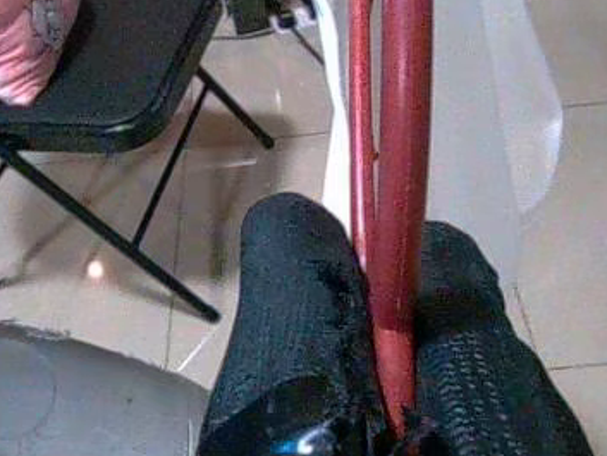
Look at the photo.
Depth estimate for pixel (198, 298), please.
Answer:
108.4 cm.
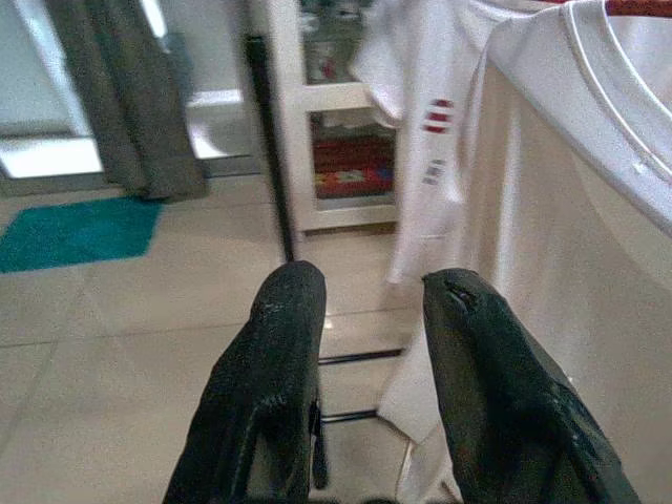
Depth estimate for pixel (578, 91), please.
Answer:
25.1 cm.
